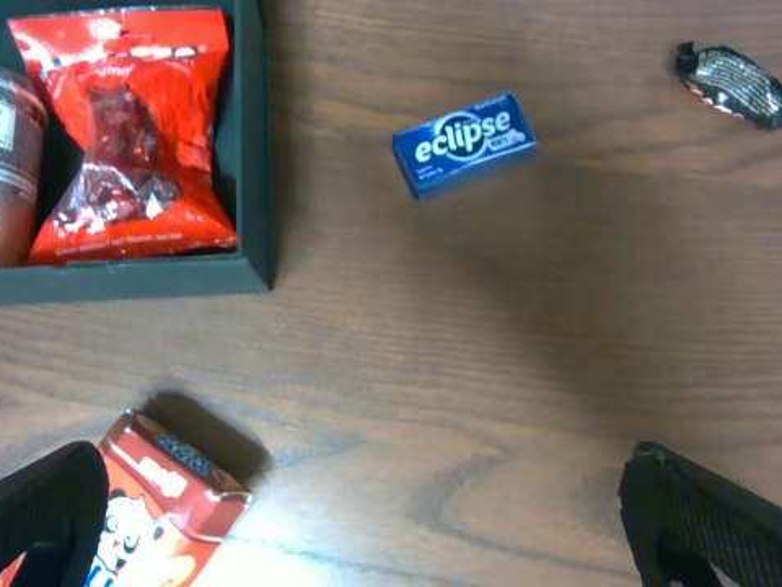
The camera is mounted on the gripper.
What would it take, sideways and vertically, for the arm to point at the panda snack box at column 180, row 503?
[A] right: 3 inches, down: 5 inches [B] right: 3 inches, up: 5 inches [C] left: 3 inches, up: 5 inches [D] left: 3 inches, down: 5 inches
D

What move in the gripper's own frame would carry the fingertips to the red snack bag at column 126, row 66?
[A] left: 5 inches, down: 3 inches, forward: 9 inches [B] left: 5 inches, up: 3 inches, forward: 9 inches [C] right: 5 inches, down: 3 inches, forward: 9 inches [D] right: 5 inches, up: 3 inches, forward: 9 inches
B

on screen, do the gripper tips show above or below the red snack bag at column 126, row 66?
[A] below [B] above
A

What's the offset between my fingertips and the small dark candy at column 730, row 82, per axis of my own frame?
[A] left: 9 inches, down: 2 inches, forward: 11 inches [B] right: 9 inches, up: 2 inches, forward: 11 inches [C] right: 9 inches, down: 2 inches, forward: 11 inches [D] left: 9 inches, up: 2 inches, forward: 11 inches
B

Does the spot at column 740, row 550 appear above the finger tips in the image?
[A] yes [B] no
B

